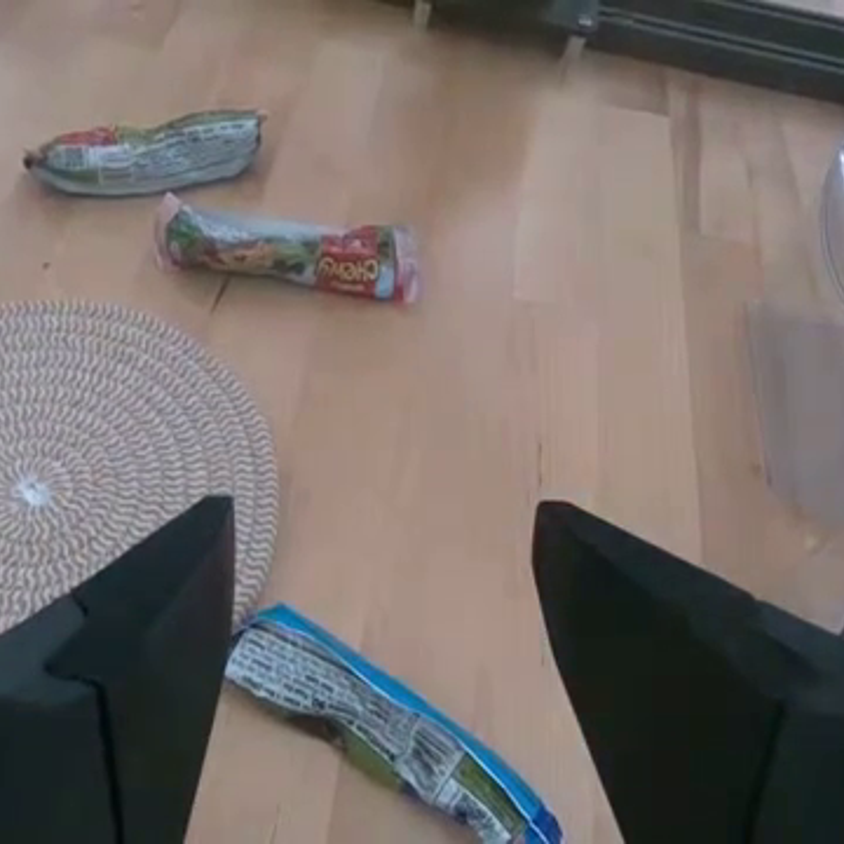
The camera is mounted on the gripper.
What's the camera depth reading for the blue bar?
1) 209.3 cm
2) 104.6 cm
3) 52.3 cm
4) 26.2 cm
4
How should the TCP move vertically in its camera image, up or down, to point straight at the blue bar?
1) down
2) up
1
